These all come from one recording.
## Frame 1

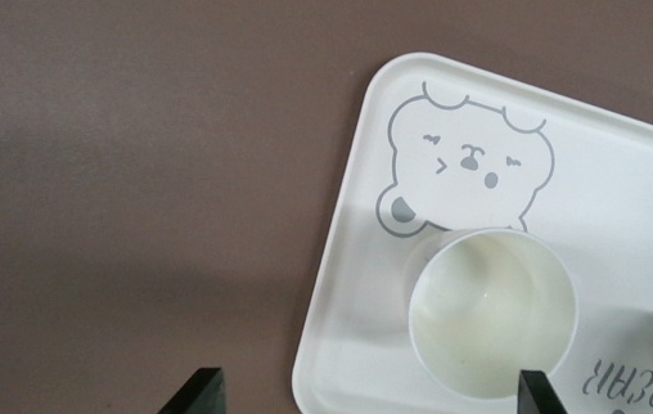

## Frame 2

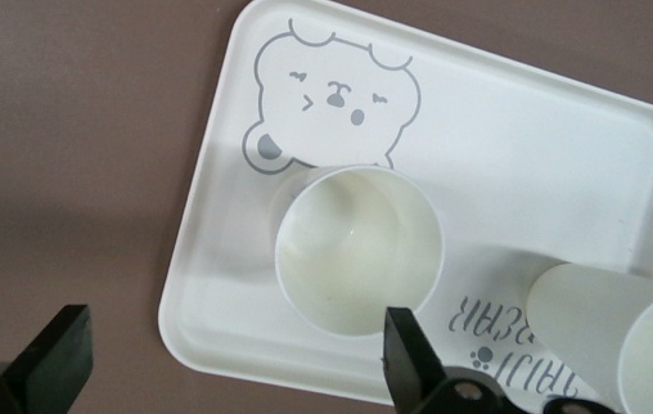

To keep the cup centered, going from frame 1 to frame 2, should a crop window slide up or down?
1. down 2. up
2.
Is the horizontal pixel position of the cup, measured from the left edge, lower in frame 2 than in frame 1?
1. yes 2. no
1.
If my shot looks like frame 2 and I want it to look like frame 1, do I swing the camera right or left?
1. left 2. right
1.
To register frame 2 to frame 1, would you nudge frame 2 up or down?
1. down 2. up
1.
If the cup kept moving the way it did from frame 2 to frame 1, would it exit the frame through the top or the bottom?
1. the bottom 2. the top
1.
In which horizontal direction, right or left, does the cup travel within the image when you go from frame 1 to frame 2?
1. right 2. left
2.
